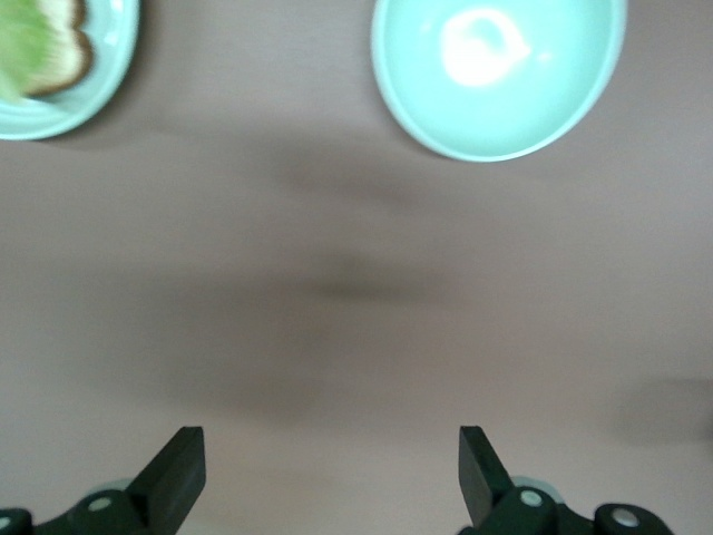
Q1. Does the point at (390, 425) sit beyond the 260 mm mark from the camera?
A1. yes

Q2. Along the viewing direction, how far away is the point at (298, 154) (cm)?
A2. 31.7 cm

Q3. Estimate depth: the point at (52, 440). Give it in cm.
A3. 42.5 cm

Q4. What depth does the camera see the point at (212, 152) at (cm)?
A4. 31.7 cm

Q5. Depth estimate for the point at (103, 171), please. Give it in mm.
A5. 323 mm

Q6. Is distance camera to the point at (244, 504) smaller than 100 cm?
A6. yes

